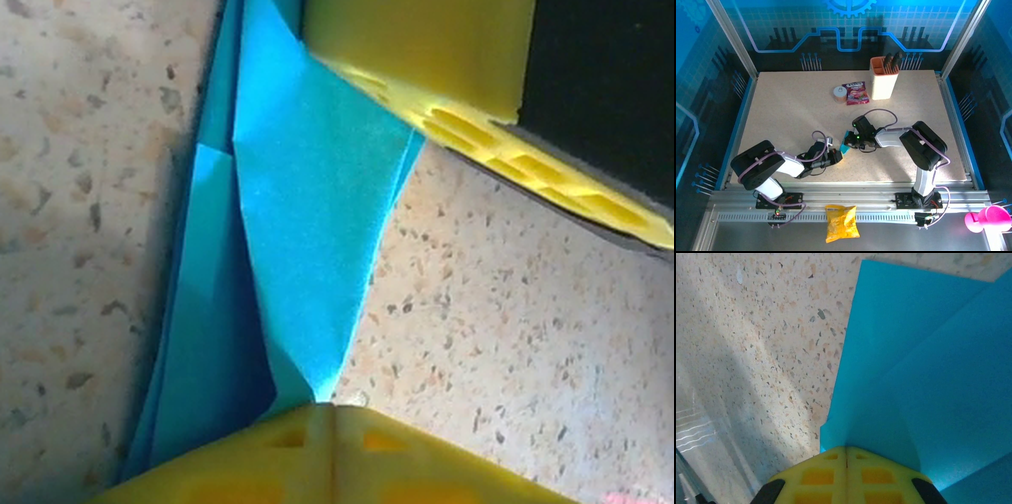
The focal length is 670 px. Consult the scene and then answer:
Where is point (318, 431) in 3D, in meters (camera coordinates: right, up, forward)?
(-0.002, -0.022, 0.083)

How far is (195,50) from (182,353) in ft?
0.130

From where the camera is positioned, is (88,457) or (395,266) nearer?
(88,457)

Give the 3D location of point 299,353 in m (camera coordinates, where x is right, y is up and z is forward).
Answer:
(-0.005, -0.015, 0.097)

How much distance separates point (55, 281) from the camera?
0.242ft

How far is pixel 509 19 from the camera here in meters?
0.076

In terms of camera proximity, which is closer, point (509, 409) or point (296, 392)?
point (296, 392)

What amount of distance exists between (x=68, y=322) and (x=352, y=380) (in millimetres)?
52

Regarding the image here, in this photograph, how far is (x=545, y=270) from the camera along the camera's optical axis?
0.167 m

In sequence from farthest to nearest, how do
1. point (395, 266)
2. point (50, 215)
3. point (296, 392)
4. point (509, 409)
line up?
point (509, 409), point (395, 266), point (296, 392), point (50, 215)

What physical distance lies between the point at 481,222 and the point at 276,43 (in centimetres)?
6.7

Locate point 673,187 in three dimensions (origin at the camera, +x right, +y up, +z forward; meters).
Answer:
(0.038, 0.007, 0.075)

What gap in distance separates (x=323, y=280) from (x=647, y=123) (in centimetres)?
4.9

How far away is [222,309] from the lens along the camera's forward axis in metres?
0.089

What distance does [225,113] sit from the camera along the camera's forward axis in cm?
8.9

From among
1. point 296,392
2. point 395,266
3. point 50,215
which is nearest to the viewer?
point 50,215

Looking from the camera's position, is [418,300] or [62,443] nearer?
[62,443]

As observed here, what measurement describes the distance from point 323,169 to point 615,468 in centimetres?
15.5

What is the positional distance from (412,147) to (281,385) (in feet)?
0.161

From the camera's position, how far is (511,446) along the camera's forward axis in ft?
0.509

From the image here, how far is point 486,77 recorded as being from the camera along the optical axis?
7.7 centimetres

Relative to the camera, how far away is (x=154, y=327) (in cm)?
8.3

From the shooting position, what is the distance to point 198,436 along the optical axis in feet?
0.286
